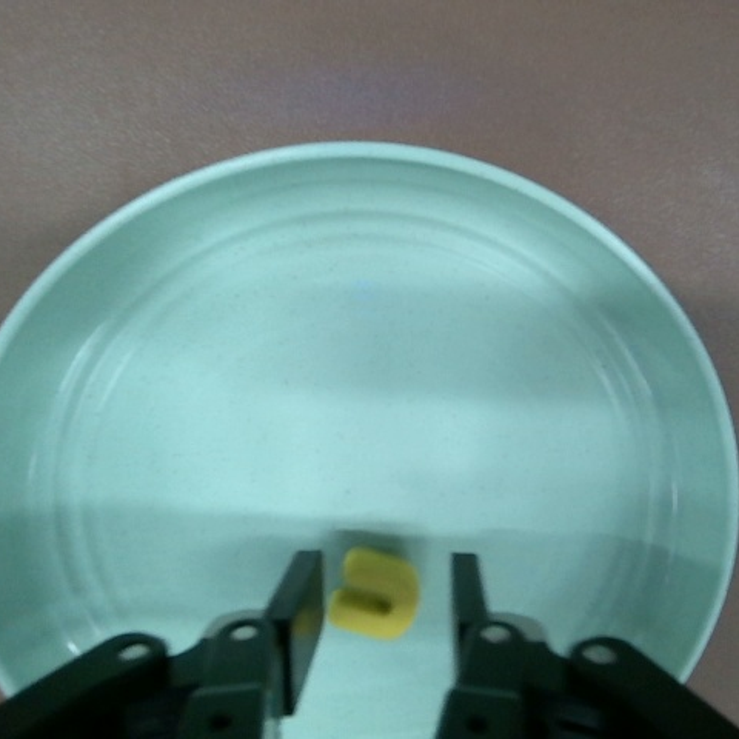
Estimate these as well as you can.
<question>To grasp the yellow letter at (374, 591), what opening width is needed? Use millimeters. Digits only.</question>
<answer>22</answer>
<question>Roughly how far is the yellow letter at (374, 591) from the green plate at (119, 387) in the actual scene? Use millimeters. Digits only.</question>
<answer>88</answer>
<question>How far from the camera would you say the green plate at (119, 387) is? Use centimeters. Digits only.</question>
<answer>15.4</answer>
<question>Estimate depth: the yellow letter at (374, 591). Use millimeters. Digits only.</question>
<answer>166</answer>
